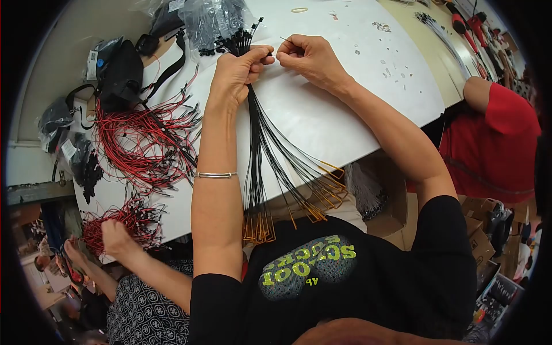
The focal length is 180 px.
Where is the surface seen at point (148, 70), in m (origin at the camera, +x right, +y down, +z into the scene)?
(-0.319, -0.260, 0.290)

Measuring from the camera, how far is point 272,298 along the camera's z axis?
0.640 feet

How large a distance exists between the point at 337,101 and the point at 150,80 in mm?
407

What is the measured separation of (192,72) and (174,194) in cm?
24.7

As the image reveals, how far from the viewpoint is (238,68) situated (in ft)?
0.681

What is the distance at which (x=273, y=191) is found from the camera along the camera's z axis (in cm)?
28.5

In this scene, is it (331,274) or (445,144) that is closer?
(331,274)

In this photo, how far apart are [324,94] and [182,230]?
0.368 m

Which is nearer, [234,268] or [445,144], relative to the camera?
[234,268]

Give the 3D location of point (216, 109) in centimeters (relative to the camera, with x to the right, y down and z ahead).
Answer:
(-8.2, -8.7, 21.3)

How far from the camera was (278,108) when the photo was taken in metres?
0.277

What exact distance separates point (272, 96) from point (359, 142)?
0.542 ft

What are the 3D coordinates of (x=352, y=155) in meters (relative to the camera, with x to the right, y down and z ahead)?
(0.123, -0.034, 0.272)

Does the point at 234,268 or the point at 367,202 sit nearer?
the point at 234,268

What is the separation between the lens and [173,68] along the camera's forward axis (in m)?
0.262

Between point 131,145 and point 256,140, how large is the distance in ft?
1.003

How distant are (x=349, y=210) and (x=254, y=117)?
37.6 centimetres

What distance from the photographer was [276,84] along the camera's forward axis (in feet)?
0.900

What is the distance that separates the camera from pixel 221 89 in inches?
8.07

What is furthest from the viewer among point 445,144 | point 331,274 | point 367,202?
point 367,202

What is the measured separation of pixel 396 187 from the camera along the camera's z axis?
2.943 ft

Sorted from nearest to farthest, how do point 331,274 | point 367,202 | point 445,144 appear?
point 331,274 → point 445,144 → point 367,202

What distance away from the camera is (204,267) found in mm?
212
